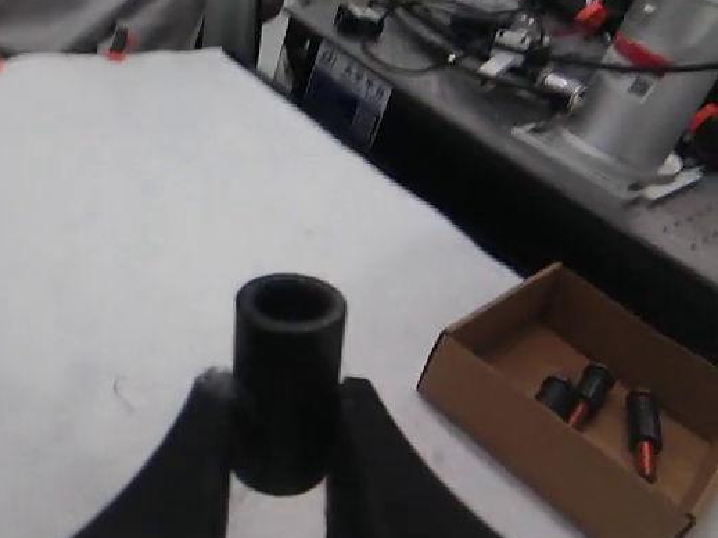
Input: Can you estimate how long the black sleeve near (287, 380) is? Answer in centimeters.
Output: About 3.7 centimeters
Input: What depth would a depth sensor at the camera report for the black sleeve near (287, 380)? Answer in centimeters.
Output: About 10.4 centimeters
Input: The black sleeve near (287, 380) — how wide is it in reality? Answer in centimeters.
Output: About 1.7 centimeters
